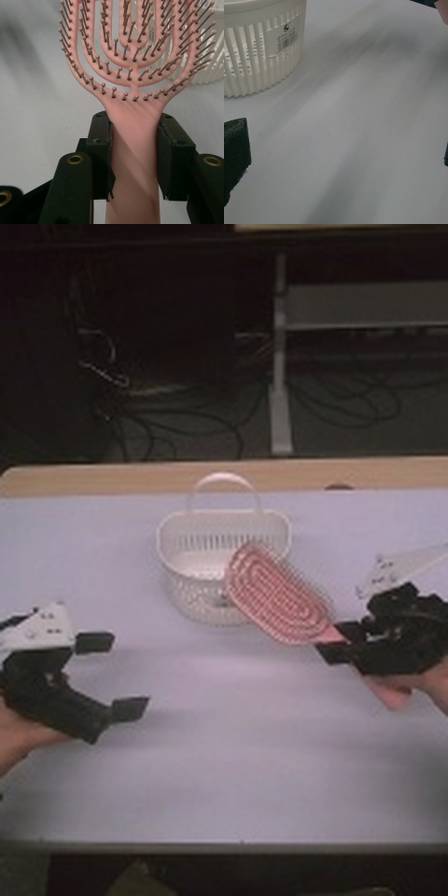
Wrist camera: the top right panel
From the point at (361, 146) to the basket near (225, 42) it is 15.6 centimeters.
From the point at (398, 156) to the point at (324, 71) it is 14.3 centimeters.
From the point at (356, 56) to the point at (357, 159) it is 17.0 centimeters.
